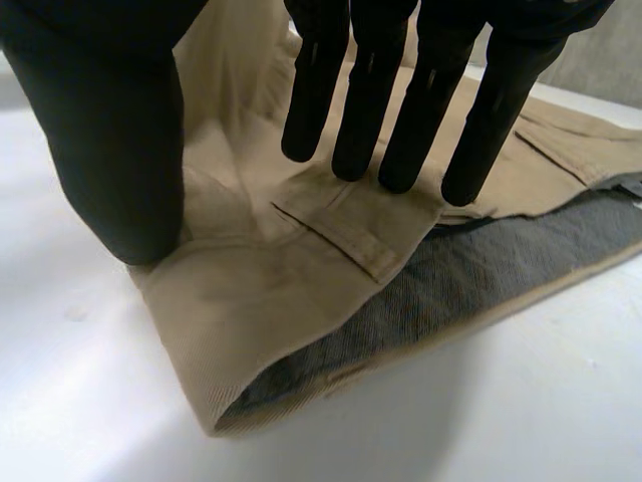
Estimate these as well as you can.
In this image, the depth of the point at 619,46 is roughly 22.1 inches.
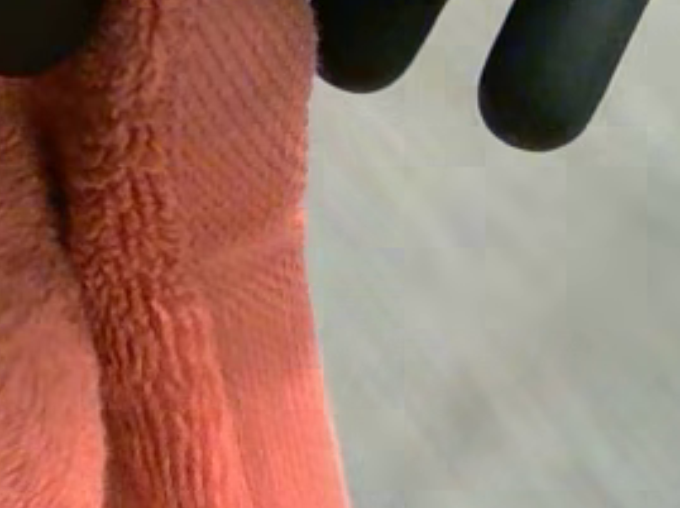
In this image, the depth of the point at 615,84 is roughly 25.1 inches.
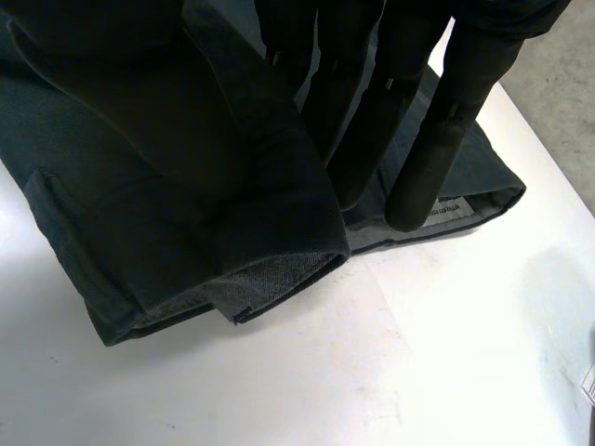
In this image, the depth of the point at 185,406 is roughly 5.4 inches.
